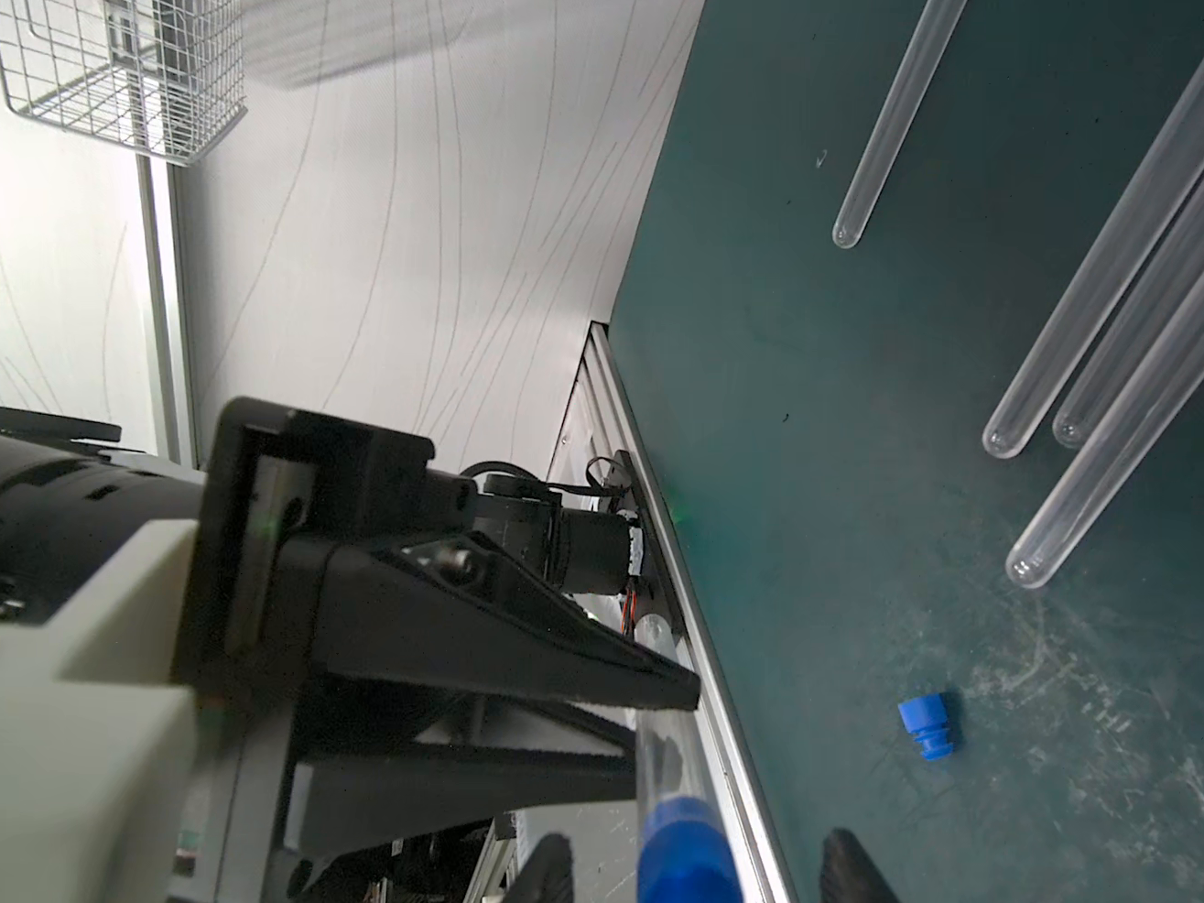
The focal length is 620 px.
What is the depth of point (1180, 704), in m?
0.165
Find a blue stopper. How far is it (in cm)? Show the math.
Pixel: (685, 882)
Edges: (636, 883), (737, 880)
Apparent size = √((737 − 636)² + (883 − 880)²) = 101 px
Actual size ≈ 1.4 cm
Distance = focal length × actual size / apparent size = 620 × 1.4 / 101 = 8.6 cm
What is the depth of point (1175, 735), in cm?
16.6
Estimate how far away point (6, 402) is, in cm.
58.4
